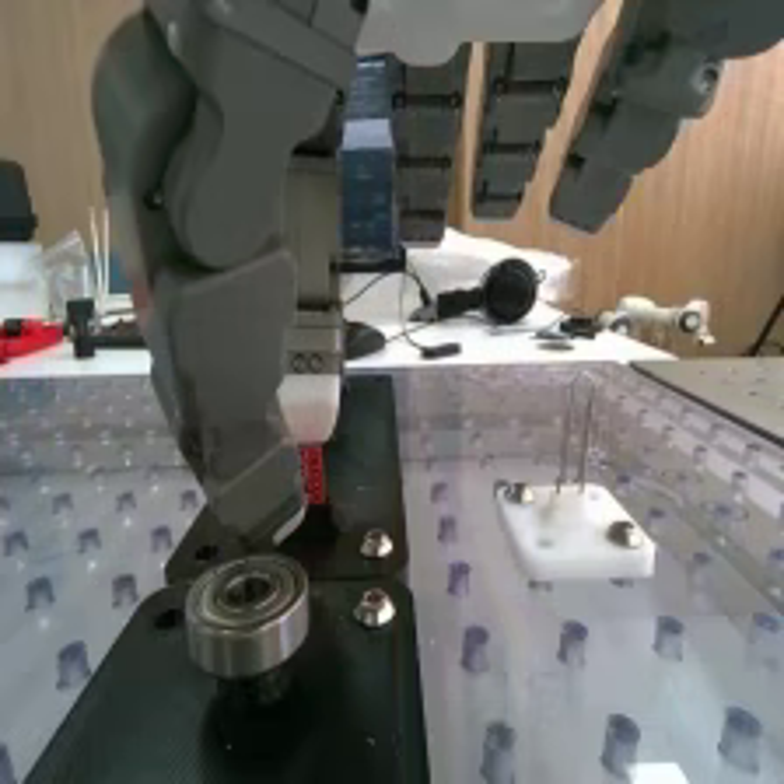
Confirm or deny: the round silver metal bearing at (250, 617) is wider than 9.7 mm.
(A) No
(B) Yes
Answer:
B
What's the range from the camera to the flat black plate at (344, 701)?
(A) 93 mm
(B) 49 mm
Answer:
A
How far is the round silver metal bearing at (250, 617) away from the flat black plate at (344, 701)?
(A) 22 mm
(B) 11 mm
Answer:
A
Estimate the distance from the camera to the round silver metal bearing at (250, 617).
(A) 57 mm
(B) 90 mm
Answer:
B
